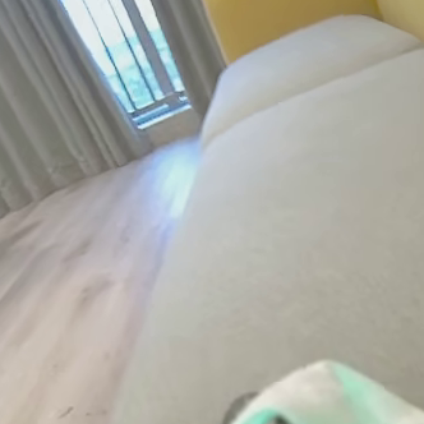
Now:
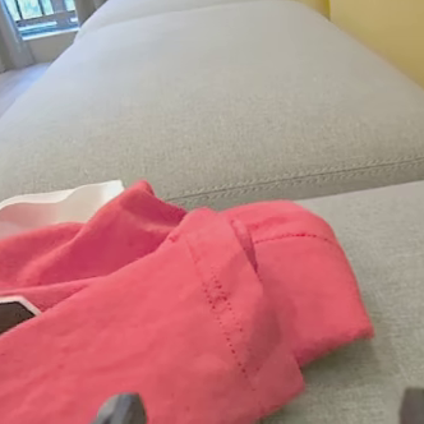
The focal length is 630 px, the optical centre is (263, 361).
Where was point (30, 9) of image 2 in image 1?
[141, 98]
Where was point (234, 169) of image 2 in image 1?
out of view
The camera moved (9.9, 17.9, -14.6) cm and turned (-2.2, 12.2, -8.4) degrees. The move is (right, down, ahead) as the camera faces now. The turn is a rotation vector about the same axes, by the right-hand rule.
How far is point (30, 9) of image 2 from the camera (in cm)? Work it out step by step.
Same point in image 1: (141, 98)
Lens distortion: too large to triangulate
Depth ≈ 330.6 cm
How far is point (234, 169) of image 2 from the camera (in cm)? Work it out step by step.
Same point in image 1: out of view, so can't triangulate
Depth ≈ 55.6 cm
